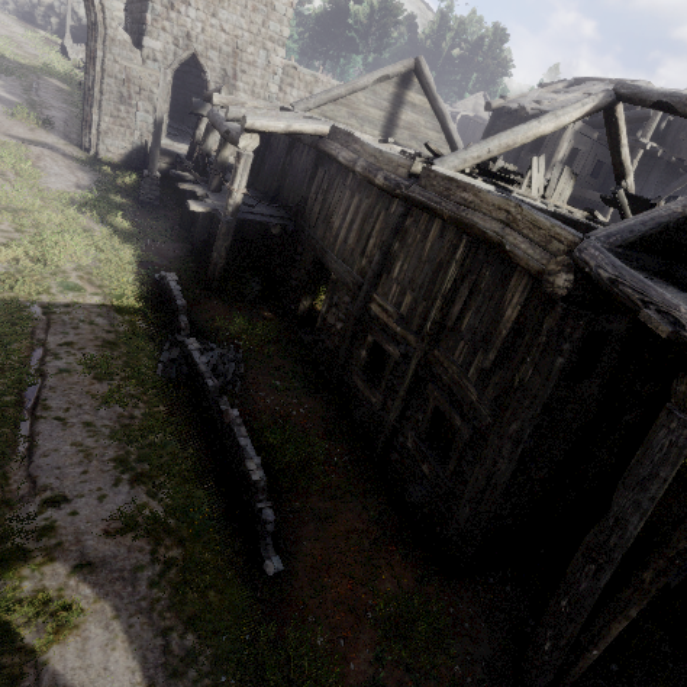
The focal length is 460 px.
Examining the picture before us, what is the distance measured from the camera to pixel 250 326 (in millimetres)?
12328

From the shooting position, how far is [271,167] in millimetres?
16843

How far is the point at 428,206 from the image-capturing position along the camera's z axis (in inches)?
363

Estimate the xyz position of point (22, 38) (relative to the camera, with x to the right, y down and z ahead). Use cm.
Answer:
(-2509, -2408, 3828)

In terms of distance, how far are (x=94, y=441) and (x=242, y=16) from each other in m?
20.8

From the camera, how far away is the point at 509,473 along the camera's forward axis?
7351 mm

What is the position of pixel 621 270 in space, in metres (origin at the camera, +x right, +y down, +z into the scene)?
(3.64, -0.96, 5.79)

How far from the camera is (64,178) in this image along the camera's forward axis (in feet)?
58.1

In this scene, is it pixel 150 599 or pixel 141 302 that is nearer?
pixel 150 599

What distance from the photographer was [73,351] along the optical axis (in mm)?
10042

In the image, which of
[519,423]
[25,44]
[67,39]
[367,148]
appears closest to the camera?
[519,423]

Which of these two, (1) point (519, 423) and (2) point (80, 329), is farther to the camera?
(2) point (80, 329)

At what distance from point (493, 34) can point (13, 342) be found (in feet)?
256

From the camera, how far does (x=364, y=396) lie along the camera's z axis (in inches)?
414

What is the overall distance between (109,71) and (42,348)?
15.6 meters

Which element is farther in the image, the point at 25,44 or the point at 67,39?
the point at 67,39

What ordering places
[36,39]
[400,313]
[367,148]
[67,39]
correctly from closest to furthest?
[400,313] → [367,148] → [36,39] → [67,39]

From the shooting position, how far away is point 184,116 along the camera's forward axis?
26908 mm

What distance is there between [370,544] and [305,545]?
3.87 ft

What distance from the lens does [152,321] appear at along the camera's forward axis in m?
12.0

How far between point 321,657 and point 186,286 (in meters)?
10.7

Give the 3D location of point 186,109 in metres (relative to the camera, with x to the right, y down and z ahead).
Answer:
(-8.76, -13.24, 26.77)

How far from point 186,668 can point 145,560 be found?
1.56 meters
